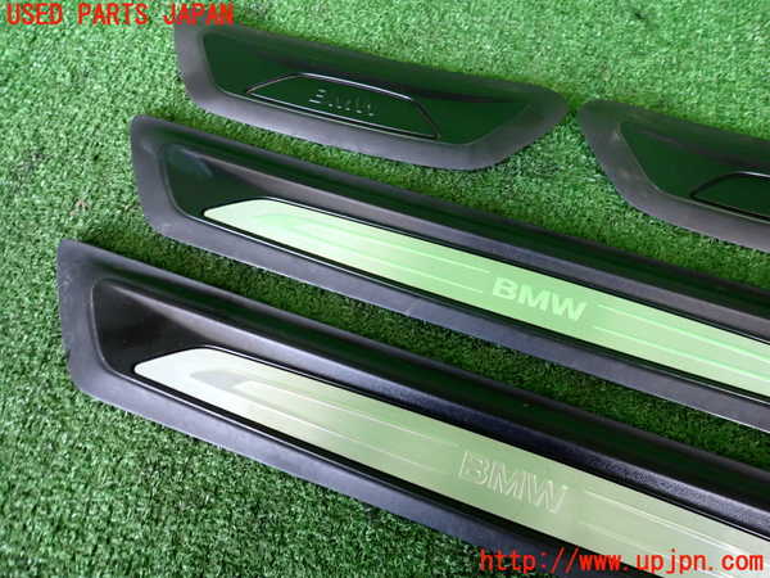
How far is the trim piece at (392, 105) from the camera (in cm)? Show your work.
Edges: (175, 49), (556, 125)
True size ≈ 35.7 cm
Apparent size = √((556 - 175)² + (125 - 49)²) = 389 px
Focal length ≈ 560 px
Depth = focal length × true size / apparent size = 560 × 35.7 / 389 = 51.4 cm
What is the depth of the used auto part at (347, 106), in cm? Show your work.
Edges: (174, 40), (564, 116)
True size ≈ 36.5 cm
Apparent size = √((564 - 174)² + (116 - 40)²) = 397 px
Depth = focal length × true size / apparent size = 560 × 36.5 / 397 = 51.5 cm
